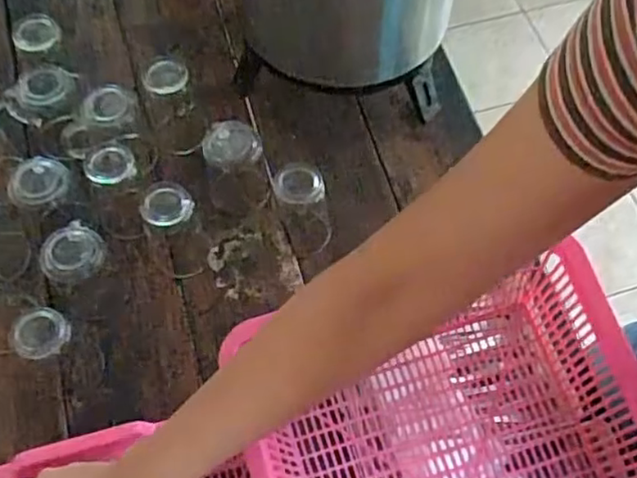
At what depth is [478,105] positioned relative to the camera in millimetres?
1777

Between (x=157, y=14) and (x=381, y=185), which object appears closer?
(x=381, y=185)

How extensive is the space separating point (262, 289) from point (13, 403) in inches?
11.11

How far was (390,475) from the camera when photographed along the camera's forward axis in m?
0.558

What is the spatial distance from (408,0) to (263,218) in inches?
10.66

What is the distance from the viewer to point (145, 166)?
79.9 centimetres

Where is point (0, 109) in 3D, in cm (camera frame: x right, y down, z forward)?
(-37.0, -14.5, 80.5)

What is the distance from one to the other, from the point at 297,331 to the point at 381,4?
410 mm

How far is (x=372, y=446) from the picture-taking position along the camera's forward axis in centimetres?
57.0

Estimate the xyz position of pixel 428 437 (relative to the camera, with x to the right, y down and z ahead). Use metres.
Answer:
(0.101, 0.183, 0.572)

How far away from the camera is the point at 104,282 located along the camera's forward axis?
2.317ft

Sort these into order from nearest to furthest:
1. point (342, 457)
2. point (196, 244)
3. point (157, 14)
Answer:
point (342, 457), point (196, 244), point (157, 14)

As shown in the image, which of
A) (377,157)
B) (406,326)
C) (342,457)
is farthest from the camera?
(377,157)

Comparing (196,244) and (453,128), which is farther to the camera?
(453,128)

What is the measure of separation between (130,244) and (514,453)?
45.9 cm

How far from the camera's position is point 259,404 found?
412 mm

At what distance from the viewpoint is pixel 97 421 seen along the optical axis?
670 millimetres

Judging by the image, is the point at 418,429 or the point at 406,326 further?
the point at 418,429

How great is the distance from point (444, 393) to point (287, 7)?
1.329ft

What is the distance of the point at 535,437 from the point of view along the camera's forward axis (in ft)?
1.854

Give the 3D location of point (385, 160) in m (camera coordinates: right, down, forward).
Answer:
(0.084, -0.092, 0.826)

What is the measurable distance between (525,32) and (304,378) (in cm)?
164.9

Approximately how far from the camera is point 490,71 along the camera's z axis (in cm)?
179.3
